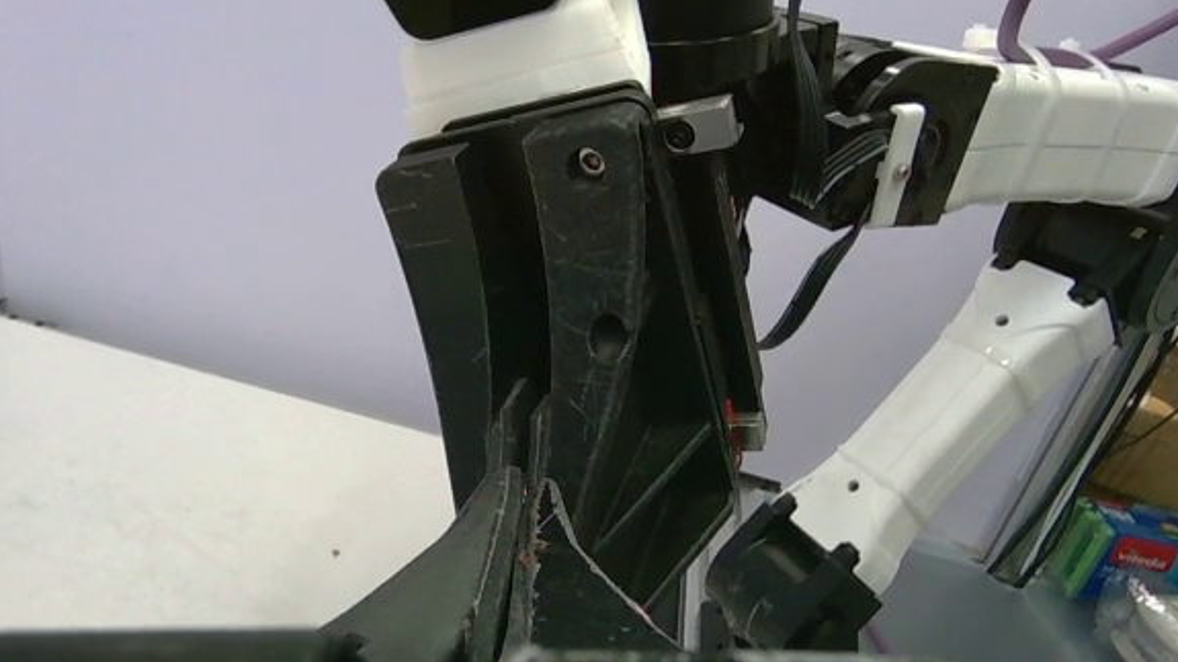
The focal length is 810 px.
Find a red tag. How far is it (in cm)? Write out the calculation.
Pixel: (1138, 554)
Edges: (1114, 549), (1177, 560)
Apparent span = √((1177 − 1114)² + (560 − 549)²) = 64 px
Real span ≈ 5.3 cm
Depth = focal length × real span ÷ apparent span = 810 × 5.3 ÷ 64 = 67.1 cm
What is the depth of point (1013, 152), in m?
0.315
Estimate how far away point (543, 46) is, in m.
0.174
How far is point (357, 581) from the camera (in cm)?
56.7
